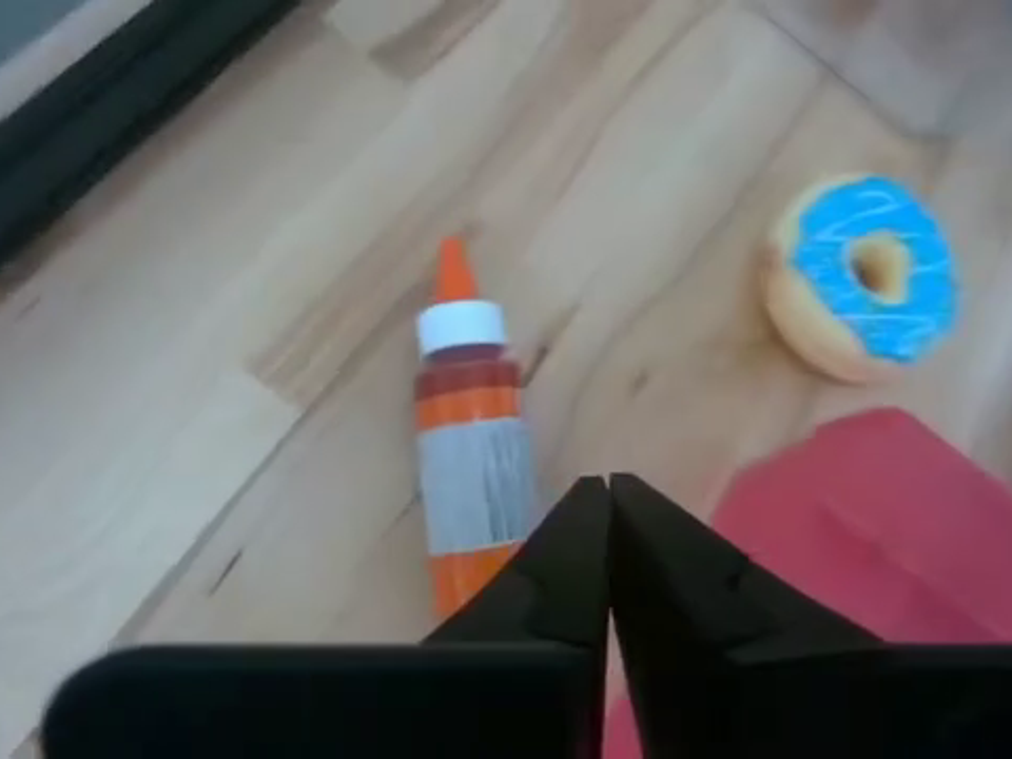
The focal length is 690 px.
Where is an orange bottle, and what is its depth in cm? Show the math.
Pixel: (469, 439)
Edges: (416, 431), (521, 418)
Apparent size = sqrt((521 - 416)**2 + (431 - 418)**2) = 106 px
Physical size ~ 3.2 cm
Distance from the camera = focal length * physical size / apparent size = 690 * 3.2 / 106 = 20.8 cm
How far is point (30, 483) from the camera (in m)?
0.191
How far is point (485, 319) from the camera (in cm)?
21.0
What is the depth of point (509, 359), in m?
0.210
